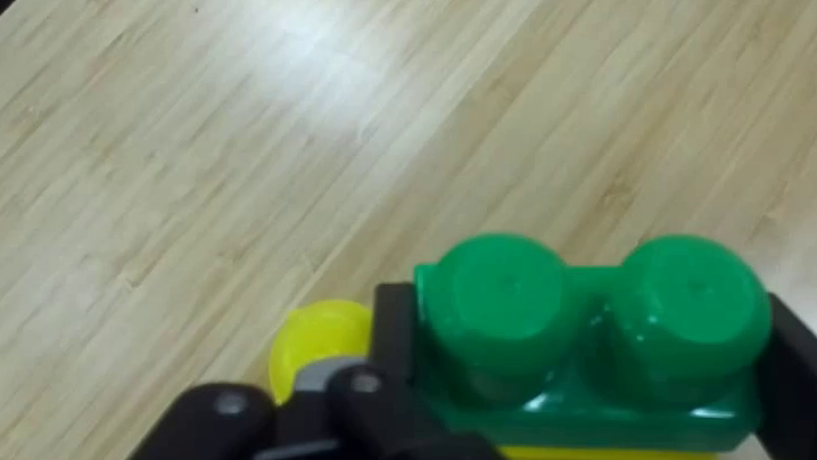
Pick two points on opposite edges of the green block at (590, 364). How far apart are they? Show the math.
True span: about 3.2 cm
Edge pixels: (590, 448), (592, 267)
Span in pixels = sqrt((592 - 590)^2 + (448 - 267)^2) = 181 px
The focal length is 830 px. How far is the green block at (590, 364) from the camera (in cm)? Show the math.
Distance from the camera = focal length * true span / span in pixels = 830 * 3.2 / 181 = 14.7 cm
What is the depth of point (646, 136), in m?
0.244
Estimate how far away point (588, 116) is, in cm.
24.8
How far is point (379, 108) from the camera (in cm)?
25.6
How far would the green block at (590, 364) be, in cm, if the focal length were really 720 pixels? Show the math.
Distance from the camera = focal length * true span / span in pixels = 720 * 3.2 / 181 = 12.7 cm
